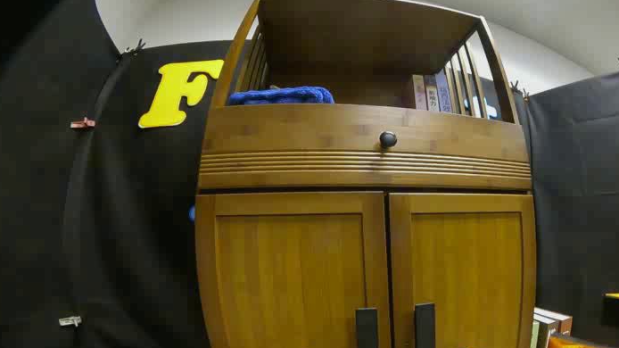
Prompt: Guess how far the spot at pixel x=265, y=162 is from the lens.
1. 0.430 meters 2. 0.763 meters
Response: 1

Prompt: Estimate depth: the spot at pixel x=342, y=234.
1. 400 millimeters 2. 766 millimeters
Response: 1

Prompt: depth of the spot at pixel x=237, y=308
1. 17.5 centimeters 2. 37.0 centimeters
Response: 2

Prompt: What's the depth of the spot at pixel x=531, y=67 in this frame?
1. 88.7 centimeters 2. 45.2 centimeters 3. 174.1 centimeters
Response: 3

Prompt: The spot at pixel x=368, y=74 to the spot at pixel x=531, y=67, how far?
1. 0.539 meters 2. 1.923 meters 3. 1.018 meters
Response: 2

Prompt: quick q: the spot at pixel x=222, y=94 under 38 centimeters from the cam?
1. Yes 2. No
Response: 2

